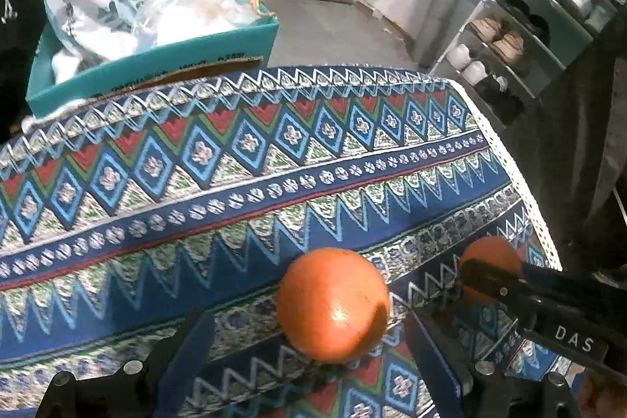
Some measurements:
Does the free orange measure less than 34 millimeters from side to side? (yes/no) No
What distance is the patterned tablecloth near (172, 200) from the camera at in mm? No need to be exact. 171 millimeters
The free orange near (333, 304) from the teal box near (149, 62), distance in mm? No need to be exact. 328 millimeters
